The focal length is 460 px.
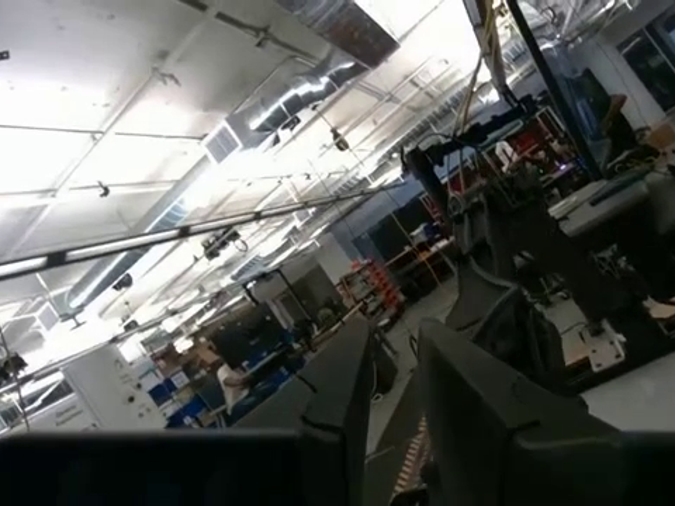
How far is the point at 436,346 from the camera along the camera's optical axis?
3.45 inches

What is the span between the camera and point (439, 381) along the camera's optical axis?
83 millimetres

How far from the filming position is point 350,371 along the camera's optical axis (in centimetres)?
7.5

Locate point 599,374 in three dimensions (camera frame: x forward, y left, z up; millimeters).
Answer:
(754, -446, -207)

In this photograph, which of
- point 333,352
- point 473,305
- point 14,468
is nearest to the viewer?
point 14,468

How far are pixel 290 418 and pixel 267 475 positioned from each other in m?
0.025

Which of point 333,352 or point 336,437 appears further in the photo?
point 333,352

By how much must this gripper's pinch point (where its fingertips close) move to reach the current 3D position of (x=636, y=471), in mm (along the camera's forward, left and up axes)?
(-74, -10, 3)

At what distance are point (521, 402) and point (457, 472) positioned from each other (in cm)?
2.0

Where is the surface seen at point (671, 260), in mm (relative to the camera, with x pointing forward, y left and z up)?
(1244, -943, -22)

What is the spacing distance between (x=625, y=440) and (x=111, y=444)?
0.134 feet

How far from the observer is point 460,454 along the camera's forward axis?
74mm

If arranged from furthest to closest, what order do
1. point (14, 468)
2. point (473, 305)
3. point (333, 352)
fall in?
1. point (473, 305)
2. point (333, 352)
3. point (14, 468)

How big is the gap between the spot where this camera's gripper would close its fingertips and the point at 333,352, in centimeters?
2.9

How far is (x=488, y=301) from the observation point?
1.010 ft

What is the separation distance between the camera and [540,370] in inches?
11.29

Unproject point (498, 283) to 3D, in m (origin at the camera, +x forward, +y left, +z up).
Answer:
(0.314, -0.112, -0.021)

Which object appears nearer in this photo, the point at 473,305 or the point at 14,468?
the point at 14,468

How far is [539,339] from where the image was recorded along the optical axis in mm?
300

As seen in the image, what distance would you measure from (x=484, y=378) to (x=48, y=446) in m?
0.059

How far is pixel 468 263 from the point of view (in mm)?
353

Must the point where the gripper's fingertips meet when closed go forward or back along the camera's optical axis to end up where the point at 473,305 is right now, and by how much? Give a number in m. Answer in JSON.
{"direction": "forward", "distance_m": 0.205}

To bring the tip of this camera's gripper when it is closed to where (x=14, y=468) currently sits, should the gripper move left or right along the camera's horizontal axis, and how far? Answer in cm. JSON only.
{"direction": "left", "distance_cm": 3.8}

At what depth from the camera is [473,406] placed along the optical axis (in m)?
0.068

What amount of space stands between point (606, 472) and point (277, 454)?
0.093 ft
